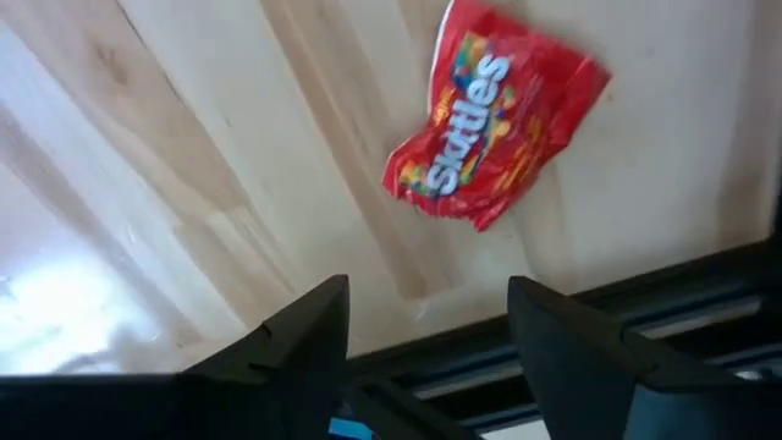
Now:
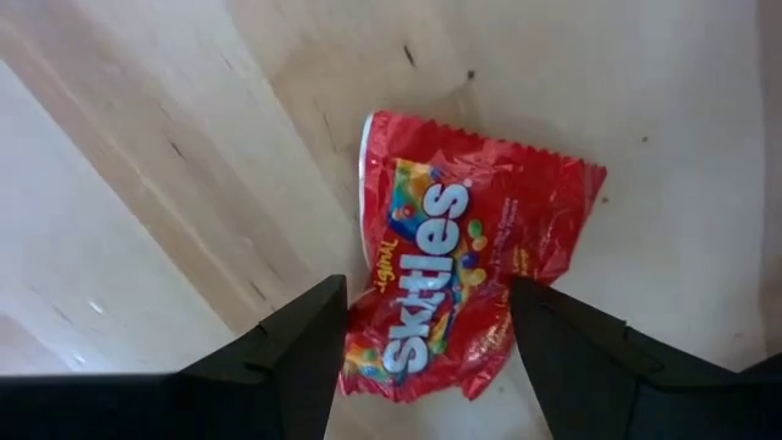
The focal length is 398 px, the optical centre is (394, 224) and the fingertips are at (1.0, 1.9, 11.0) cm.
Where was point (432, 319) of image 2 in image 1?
[465, 158]
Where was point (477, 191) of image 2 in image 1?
[515, 65]
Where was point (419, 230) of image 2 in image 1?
[471, 85]
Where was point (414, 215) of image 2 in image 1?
[470, 74]
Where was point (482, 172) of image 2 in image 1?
[522, 53]
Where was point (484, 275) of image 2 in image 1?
[508, 128]
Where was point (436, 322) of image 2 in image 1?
[468, 161]
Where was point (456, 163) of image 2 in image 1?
[506, 42]
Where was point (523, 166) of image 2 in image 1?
[552, 55]
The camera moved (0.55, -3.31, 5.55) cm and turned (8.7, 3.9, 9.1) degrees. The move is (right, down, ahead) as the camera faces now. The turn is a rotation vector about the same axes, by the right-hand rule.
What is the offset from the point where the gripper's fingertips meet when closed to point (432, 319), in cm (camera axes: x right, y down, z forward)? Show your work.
Match in image 1: (465, 158)
Lens distortion: small
With the camera's turn undone = (465, 158) rotated by (-8.7, -3.9, -9.1) degrees = (430, 211)
Parallax in y = 211 - 319 = -108 px
Pixels from centre = 211 - 224 = -13 px
Depth = (focal length * move down - pixels from centre * move ahead) / parallax = (398 * (-3.31) - (-13) * 5.55) / (-108) = (-1317.38 - (-72.15)) / (-108) = -1245.23 / (-108) = 11.5 cm
Right of the camera = (x - centre x) * depth / focal length = (432 - 394) * 11.5 / 398 = 1.1 cm
Down from the camera = (y - centre y) * depth / focal length = (319 - 224) * 11.5 / 398 = 2.7 cm
From the fingertips = (right, down, depth) - fingertips = (1.1, 2.7, 11.5) - (1.0, 1.9, 11.0) = (0.1, 0.8, 0.5) cm
Between the fingers? maybe
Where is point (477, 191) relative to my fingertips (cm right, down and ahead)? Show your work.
Match in image 1: (515, 65)
Lens distortion: small
With the camera's turn undone = (515, 65) rotated by (-8.7, -3.9, -9.1) degrees = (461, 120)
Parallax in y = 120 - 191 = -71 px
Pixels from centre = 120 - 224 = -104 px
Depth = (focal length * move down - pixels from centre * move ahead) / parallax = (398 * (-3.31) - (-104) * 5.55) / (-71) = (-1317.38 - (-577.2)) / (-71) = -740.18 / (-71) = 10.4 cm
Right of the camera = (x - centre x) * depth / focal length = (477 - 394) * 10.4 / 398 = 2.2 cm
Down from the camera = (y - centre y) * depth / focal length = (191 - 224) * 10.4 / 398 = -0.9 cm
From the fingertips = (right, down, depth) - fingertips = (2.2, -0.9, 10.4) - (1.0, 1.9, 11.0) = (1.2, -2.8, -0.6) cm
Between the fingers? no
